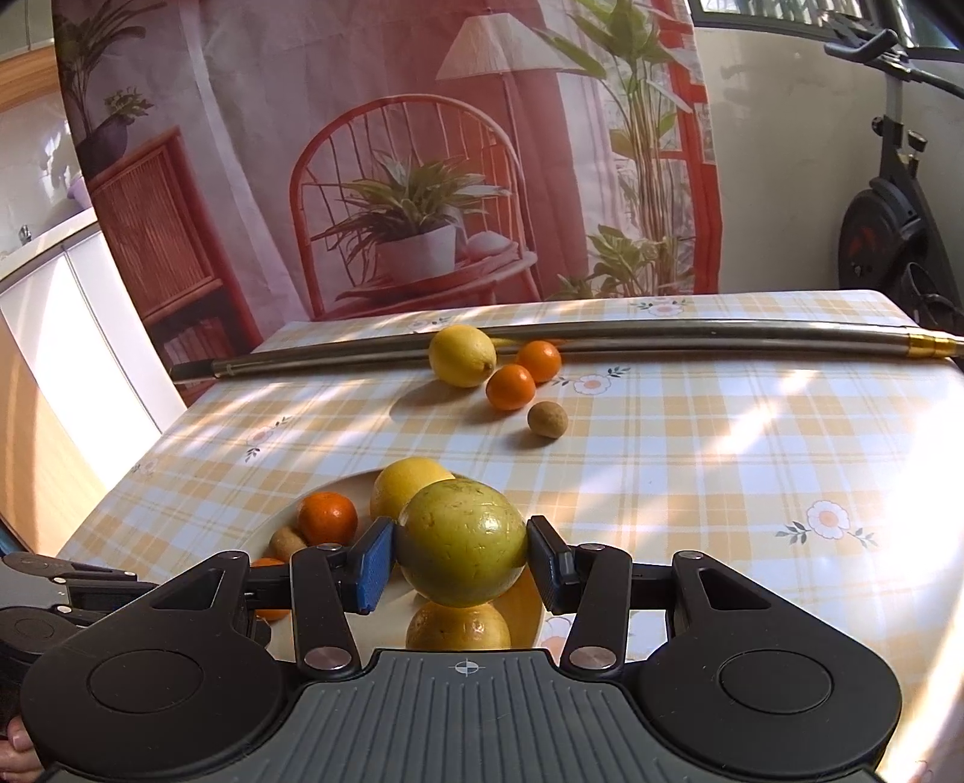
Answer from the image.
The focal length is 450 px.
1. If fog creeps into the image from the top edge, which of the lemon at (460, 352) or the green-yellow round fruit at (460, 536) is swallowed first?
(A) the green-yellow round fruit
(B) the lemon
(B)
2. Towing the lemon and the green-yellow round fruit at (460, 536) away from the lens together, is the green-yellow round fruit at (460, 536) the trailing one?
(A) yes
(B) no
(A)
